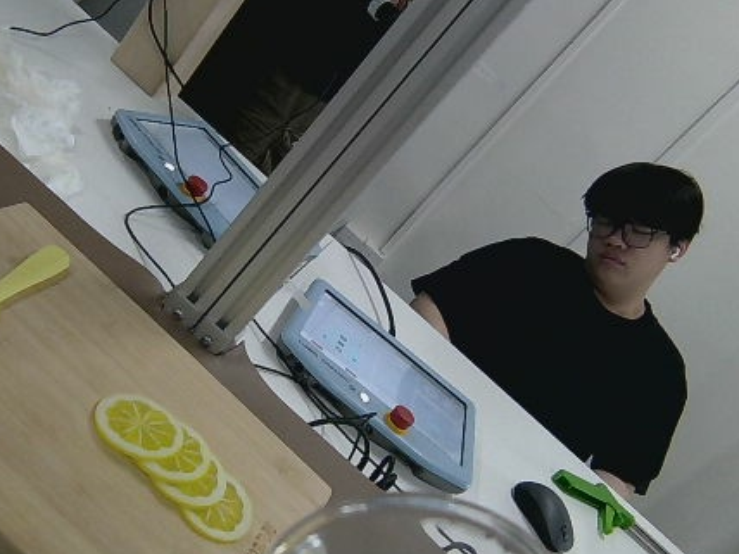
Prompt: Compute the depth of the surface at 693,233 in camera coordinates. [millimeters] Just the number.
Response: 1573

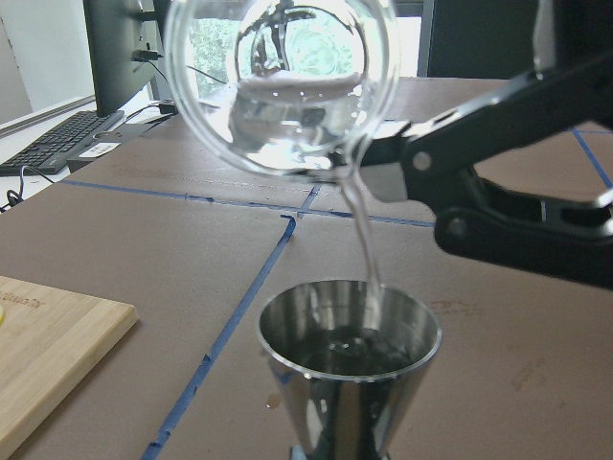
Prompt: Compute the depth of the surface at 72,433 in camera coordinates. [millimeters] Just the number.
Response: 315

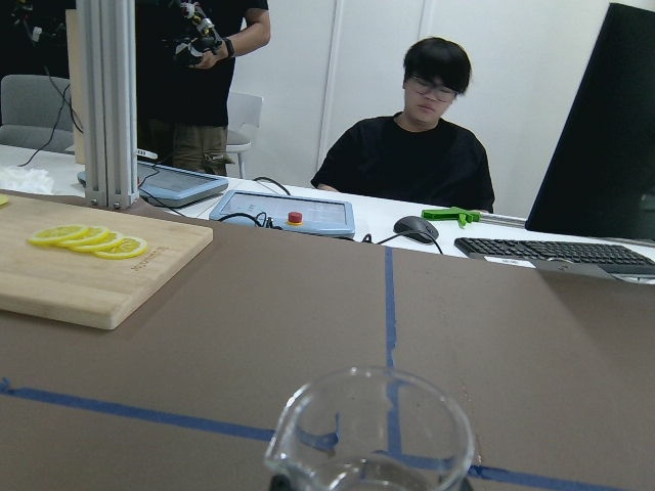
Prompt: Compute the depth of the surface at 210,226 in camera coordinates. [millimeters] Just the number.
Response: 661

